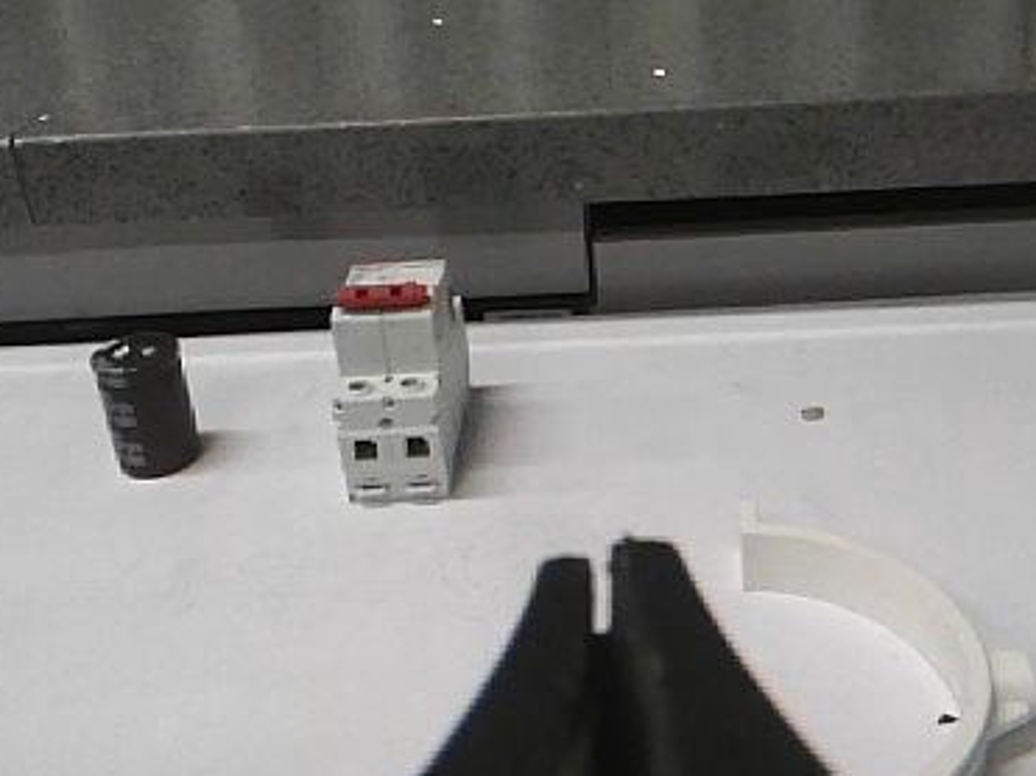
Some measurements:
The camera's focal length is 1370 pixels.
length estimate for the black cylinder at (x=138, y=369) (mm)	52
